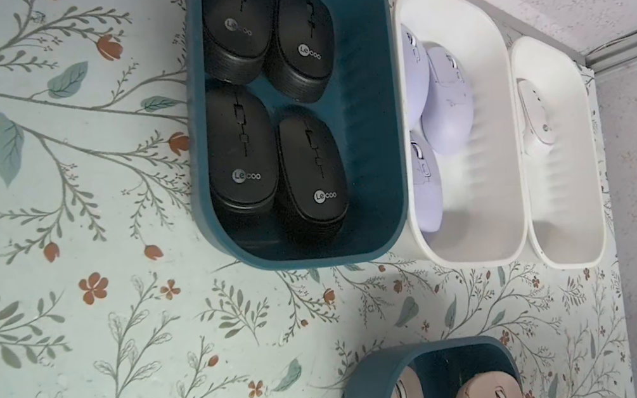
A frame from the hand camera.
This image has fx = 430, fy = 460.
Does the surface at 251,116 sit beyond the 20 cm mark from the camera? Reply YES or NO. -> YES
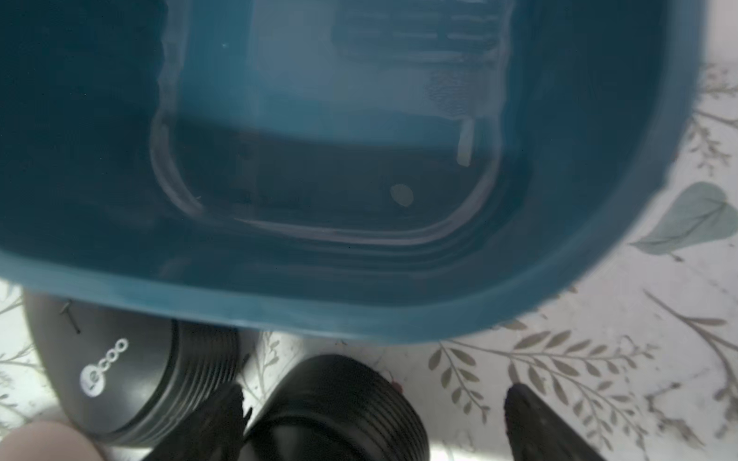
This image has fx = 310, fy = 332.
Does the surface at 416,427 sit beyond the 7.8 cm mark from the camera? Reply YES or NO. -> YES
